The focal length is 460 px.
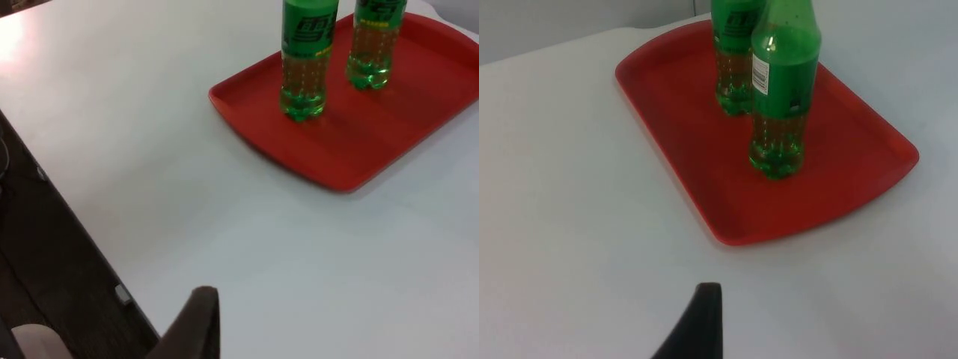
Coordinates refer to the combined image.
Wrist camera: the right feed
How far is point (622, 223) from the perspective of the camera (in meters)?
0.484

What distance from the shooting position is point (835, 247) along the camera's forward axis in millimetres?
458

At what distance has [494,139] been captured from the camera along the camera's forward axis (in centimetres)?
57.1

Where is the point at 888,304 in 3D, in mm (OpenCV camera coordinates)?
(151, 105, 418)

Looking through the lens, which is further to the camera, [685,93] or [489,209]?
[685,93]

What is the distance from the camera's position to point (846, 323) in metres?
0.407

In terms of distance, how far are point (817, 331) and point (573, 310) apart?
22.1 centimetres

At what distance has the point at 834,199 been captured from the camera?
490 mm

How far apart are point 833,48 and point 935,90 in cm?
15.6

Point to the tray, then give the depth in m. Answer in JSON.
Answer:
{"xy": [696, 150], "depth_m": 0.548}

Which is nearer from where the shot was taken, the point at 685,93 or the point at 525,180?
the point at 525,180

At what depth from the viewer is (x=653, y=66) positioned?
652 millimetres

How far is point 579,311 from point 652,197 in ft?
0.466

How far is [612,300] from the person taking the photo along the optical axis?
16.80 inches

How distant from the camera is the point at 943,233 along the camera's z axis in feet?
1.525

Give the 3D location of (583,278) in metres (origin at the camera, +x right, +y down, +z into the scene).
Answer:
(-0.132, 0.087, 0.443)

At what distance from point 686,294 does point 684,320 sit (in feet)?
1.137

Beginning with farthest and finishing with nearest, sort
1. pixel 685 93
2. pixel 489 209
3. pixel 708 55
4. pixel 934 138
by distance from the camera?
pixel 708 55
pixel 685 93
pixel 934 138
pixel 489 209
